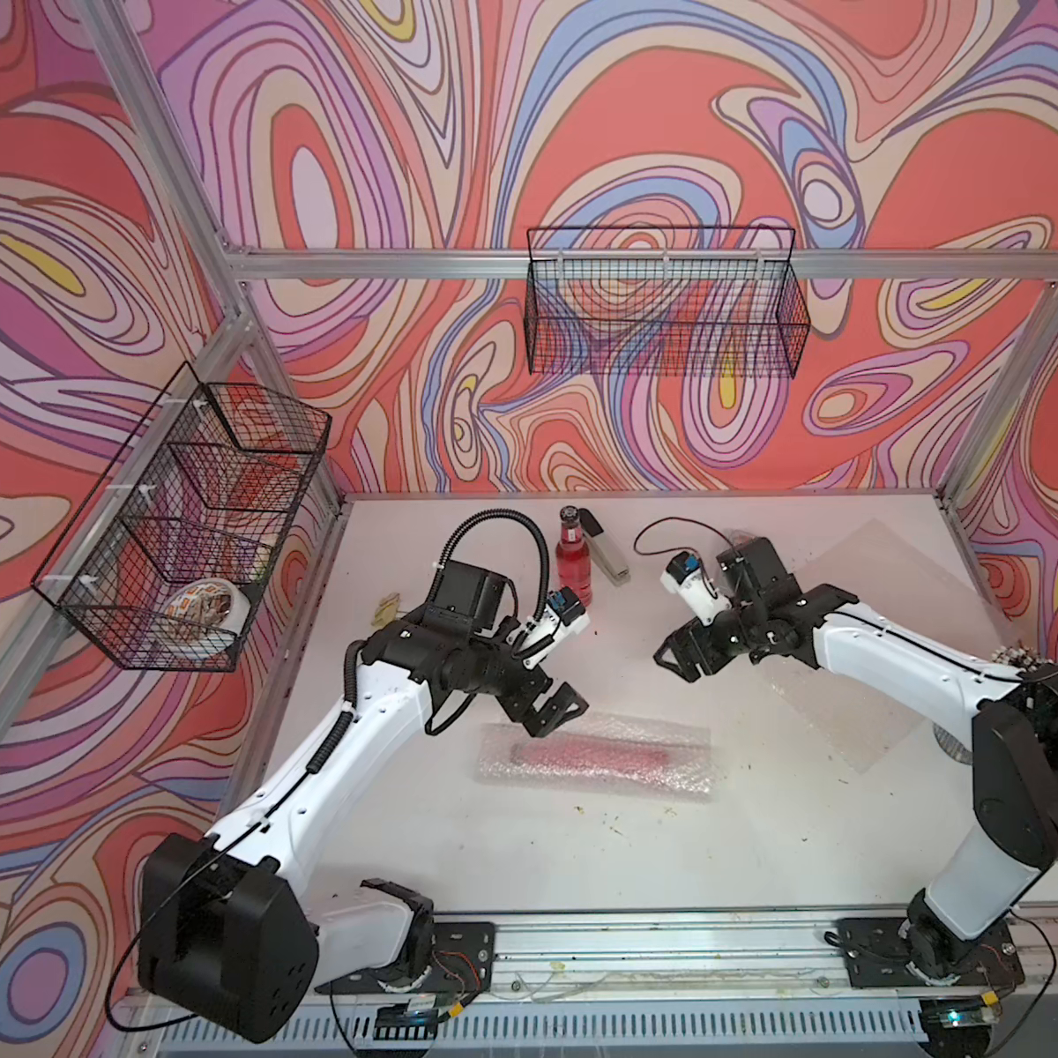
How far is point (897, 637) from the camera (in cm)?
58.0
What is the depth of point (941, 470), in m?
1.233
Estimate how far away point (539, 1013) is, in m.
0.717
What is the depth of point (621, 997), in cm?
73.0
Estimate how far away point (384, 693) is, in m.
0.522
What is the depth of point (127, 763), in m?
0.747
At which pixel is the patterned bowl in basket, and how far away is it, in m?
(206, 615), 0.732 m
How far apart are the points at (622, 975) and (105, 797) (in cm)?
61.0
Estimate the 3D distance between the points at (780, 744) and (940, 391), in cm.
66.2
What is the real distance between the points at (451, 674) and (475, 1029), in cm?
43.6
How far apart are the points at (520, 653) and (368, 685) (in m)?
0.207
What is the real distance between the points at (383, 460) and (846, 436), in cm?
85.2
